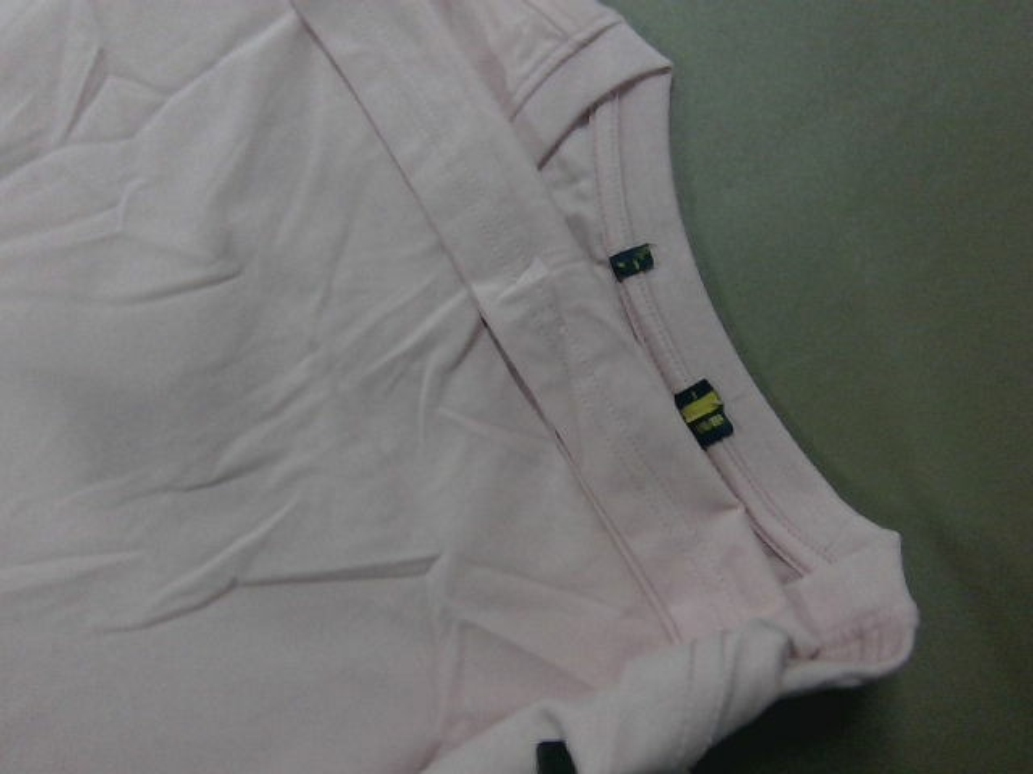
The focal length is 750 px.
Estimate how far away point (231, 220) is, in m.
0.251
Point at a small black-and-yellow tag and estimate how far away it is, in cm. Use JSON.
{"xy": [706, 408], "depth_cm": 22.3}
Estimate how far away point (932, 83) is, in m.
0.212
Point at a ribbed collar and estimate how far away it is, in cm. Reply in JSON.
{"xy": [638, 179], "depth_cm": 22.8}
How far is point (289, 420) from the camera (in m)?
0.249
